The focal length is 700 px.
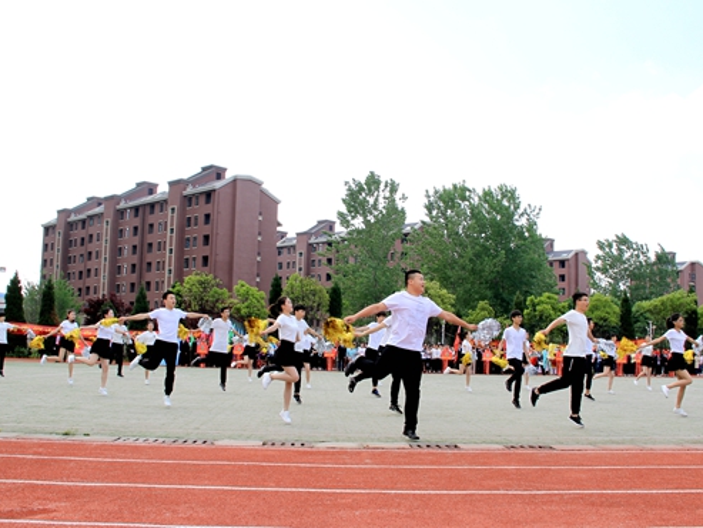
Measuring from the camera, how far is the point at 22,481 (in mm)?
5995

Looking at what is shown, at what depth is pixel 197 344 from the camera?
38.9 m

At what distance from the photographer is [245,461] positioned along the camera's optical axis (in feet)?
23.8

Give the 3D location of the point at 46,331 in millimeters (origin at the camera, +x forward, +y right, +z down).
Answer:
(39862, -17378, 3860)

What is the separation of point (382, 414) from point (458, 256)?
183 feet

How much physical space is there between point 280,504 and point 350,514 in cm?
60

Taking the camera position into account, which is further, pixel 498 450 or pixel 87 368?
pixel 87 368

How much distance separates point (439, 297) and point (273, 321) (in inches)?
1842

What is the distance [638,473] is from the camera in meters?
6.99

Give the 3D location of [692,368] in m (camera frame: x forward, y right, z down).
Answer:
(41.01, 20.23, 6.22)

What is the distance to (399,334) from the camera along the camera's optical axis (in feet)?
29.5

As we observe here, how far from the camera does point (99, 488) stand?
18.9 ft

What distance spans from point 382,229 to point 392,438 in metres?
55.0

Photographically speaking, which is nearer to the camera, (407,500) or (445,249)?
(407,500)

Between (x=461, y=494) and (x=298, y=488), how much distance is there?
1369mm

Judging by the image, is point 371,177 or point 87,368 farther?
point 371,177

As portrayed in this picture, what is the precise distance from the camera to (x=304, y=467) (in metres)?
6.98

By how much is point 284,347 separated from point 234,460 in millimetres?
4024

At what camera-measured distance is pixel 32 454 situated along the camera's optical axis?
739 cm

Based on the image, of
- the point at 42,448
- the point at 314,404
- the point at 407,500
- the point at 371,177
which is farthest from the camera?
the point at 371,177

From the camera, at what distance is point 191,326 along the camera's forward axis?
6414 centimetres

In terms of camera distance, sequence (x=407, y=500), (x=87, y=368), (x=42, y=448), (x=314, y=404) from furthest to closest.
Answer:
(x=87, y=368)
(x=314, y=404)
(x=42, y=448)
(x=407, y=500)

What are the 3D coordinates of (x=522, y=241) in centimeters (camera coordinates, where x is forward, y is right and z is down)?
(6629, 1637, -211)
